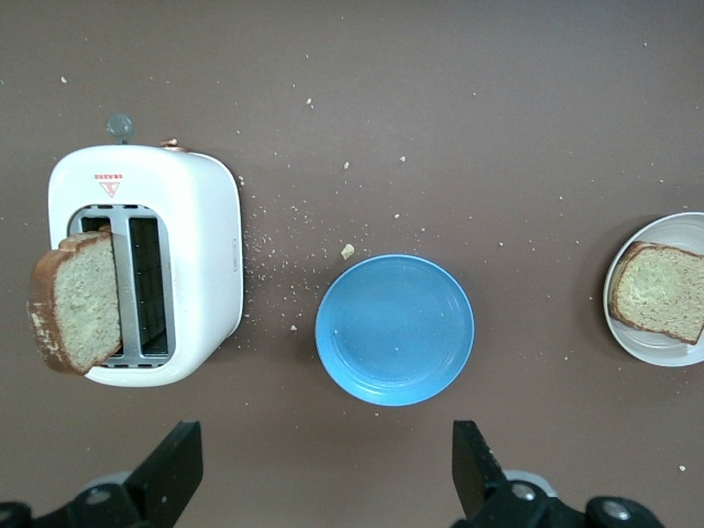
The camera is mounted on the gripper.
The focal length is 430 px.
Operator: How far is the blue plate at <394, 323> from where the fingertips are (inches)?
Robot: I estimate 15.3 inches.
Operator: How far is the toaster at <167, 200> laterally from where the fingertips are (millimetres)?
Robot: Just about 151 millimetres left.
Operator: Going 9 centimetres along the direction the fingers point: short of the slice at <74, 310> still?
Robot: Yes
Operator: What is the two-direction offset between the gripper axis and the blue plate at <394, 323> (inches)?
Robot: Go 2.3 inches right and 1.6 inches down.
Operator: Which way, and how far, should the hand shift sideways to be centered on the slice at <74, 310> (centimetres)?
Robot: Something like 20.5 centimetres left.
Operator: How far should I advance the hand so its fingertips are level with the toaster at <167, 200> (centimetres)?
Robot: 20.7 centimetres.
